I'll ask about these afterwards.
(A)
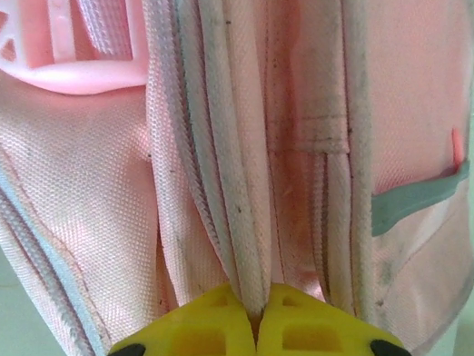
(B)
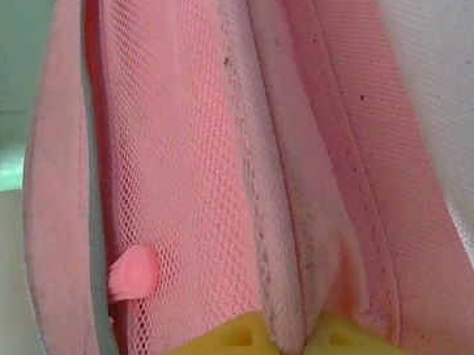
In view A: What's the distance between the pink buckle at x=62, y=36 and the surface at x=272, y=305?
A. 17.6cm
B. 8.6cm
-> B. 8.6cm
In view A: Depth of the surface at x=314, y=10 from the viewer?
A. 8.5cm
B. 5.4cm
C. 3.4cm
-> A. 8.5cm
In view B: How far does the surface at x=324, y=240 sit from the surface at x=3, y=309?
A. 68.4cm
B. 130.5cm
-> A. 68.4cm
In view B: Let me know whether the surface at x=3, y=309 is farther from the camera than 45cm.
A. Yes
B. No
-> A. Yes
